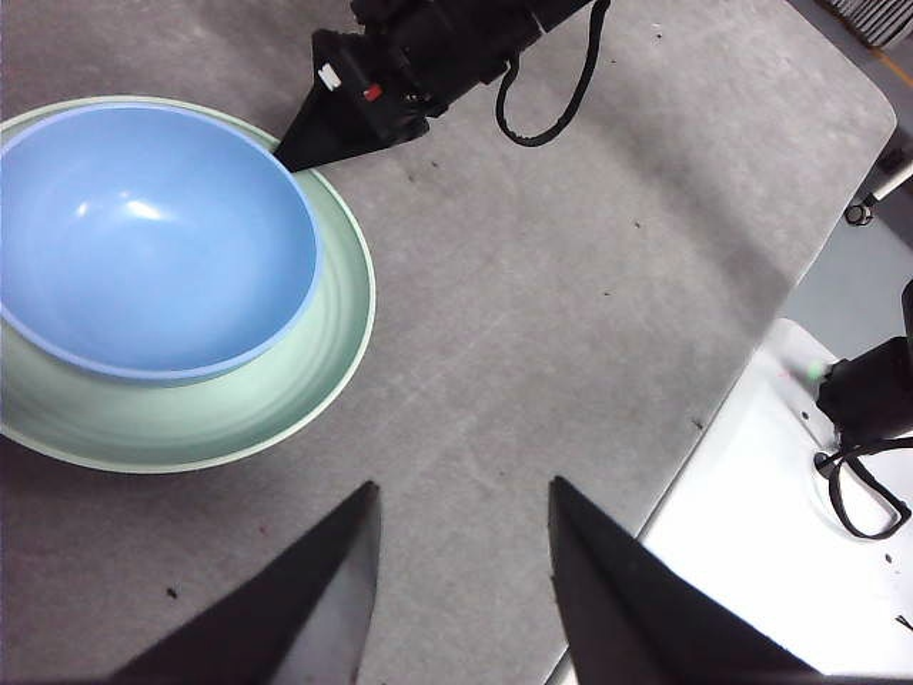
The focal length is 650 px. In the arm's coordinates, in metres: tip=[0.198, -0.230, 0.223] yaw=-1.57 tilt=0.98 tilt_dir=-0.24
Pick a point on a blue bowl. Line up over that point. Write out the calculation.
Blue bowl: pixel (160, 249)
Going straight down, the gripper lands at: (316, 654)
Error right in the picture ≈ -0.103 m
Error up in the picture ≈ 0.175 m
Picture right, in the arm's axes = (cos(yaw), sin(yaw)) = (cos(-1.57), sin(-1.57)) = (0.001, -1.000)
Picture up, in the arm's axes = (-sin(yaw), cos(yaw)) = (1.000, 0.001)
Move = error right · picture right + error up · picture up = -0.103 · (0.001, -1.000) + 0.175 · (1.000, 0.001) = (0.175, 0.103) m
New position = tip + move = (0.198, -0.230) + (0.175, 0.103) = (0.373, -0.127) m
Length of the move = √(0.175² + 0.103²) = 0.203 m
Lined up already (within 0.02 m)? 0.203 ≥ 0.02, so no
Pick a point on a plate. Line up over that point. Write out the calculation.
Plate: pixel (77, 417)
Going straight down, the gripper lands at: (316, 654)
Error right in the picture ≈ -0.113 m
Error up in the picture ≈ 0.082 m
Picture right, in the arm's axes = (cos(yaw), sin(yaw)) = (cos(-1.57), sin(-1.57)) = (0.001, -1.000)
Picture up, in the arm's axes = (-sin(yaw), cos(yaw)) = (1.000, 0.001)
Move = error right · picture right + error up · picture up = -0.113 · (0.001, -1.000) + 0.082 · (1.000, 0.001) = (0.082, 0.113) m
New position = tip + move = (0.198, -0.230) + (0.082, 0.113) = (0.280, -0.117) m
Length of the move = √(0.082² + 0.113²) = 0.140 m
Lined up already (within 0.02 m)? 0.140 ≥ 0.02, so no
